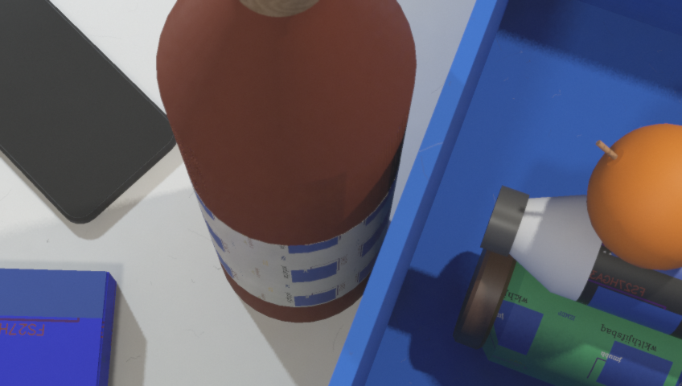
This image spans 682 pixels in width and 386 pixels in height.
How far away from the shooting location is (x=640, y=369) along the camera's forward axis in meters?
0.520

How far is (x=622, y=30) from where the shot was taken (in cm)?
64.1

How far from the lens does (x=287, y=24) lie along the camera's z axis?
32.3 cm

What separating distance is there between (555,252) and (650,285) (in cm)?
4.2

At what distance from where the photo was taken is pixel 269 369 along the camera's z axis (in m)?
0.584

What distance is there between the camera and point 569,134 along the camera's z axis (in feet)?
2.040

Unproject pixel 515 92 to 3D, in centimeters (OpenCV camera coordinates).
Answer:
(9.7, -5.6, 62.9)

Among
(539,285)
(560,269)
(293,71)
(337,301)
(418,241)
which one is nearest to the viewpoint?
(293,71)

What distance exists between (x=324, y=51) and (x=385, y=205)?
0.457ft

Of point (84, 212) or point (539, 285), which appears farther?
point (84, 212)

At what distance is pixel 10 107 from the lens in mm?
617

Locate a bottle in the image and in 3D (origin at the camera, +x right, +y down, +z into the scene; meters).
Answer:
(581,260), at (0.103, 0.029, 0.486)

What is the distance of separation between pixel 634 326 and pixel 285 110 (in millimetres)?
245

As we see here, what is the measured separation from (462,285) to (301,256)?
0.159 meters

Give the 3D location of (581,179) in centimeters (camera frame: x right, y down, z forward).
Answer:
(13.0, -0.7, 61.4)

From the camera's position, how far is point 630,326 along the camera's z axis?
1.706 feet

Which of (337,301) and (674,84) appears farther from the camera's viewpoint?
(674,84)

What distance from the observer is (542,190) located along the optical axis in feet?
2.007
